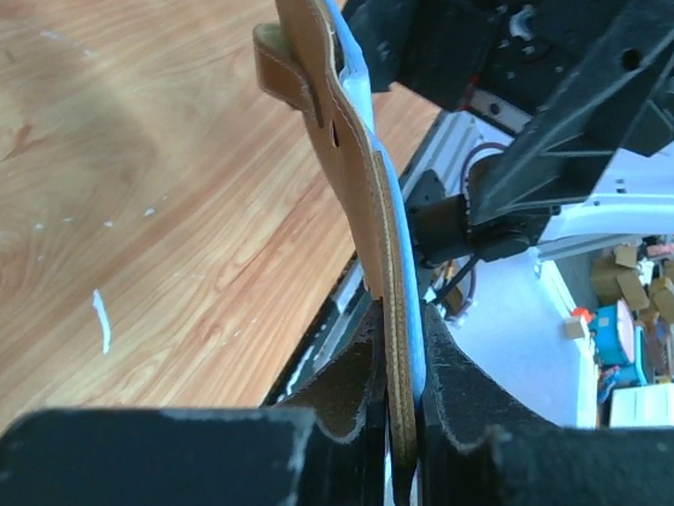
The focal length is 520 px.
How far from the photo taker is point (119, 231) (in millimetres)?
313

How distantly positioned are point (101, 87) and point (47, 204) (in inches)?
3.27

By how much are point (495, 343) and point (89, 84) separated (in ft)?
1.678

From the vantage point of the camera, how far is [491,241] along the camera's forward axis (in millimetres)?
463

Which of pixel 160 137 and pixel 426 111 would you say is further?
pixel 426 111

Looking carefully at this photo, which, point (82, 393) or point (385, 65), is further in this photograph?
point (82, 393)

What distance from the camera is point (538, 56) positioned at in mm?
227

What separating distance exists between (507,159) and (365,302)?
301mm

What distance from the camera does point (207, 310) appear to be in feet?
1.126

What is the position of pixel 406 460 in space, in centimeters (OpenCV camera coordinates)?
(1.2, 3.5, 8.6)

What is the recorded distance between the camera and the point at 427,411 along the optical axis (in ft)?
0.248

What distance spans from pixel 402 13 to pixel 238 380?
0.788 ft

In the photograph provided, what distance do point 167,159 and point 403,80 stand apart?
0.167 metres

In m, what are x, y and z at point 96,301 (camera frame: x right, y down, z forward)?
(-0.125, 0.026, 0.295)

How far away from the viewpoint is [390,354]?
90 mm

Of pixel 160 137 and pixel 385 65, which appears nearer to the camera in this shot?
pixel 385 65

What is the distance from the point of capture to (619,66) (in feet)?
0.571

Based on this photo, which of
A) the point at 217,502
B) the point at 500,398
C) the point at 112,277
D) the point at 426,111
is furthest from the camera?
the point at 426,111

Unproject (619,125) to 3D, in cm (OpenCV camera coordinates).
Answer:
(11.6, -5.3, 20.0)

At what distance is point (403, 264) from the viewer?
90mm

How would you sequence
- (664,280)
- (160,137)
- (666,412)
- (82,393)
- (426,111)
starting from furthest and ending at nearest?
(664,280) → (666,412) → (426,111) → (160,137) → (82,393)

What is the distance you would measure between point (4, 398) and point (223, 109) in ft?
0.757

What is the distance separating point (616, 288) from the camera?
3756mm
